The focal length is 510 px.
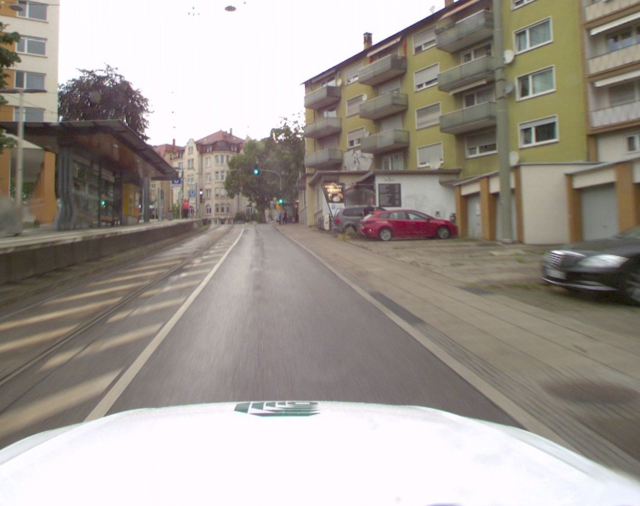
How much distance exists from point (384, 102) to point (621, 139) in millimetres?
16081

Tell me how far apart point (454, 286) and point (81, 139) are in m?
14.1

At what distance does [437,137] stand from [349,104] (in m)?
10.7

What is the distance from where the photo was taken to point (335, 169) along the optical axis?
45.3m

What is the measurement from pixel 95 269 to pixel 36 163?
35.5 m

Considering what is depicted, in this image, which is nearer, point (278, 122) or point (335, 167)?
point (335, 167)

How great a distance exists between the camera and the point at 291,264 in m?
14.5

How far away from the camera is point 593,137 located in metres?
26.9

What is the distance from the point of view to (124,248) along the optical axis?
18.3m

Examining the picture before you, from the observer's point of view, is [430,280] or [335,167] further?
[335,167]

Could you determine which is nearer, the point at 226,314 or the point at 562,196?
the point at 226,314

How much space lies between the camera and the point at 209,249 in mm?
18839

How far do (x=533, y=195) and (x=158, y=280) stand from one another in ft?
51.1

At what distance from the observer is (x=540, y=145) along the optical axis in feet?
97.2

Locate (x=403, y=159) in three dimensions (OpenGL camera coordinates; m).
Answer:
(6.00, 6.96, -38.37)

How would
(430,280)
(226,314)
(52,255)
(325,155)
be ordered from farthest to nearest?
(325,155), (52,255), (430,280), (226,314)

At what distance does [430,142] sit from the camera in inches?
1424

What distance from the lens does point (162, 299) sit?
27.6 feet

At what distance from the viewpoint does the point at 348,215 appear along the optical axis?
27.5 m

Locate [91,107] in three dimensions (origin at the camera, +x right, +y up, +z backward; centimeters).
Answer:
(-2574, 1604, -5365)

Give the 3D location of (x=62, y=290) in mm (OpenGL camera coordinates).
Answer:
(-4865, -692, -9243)

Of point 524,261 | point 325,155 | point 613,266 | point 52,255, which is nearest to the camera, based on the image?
point 613,266

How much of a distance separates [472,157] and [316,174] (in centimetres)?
1301
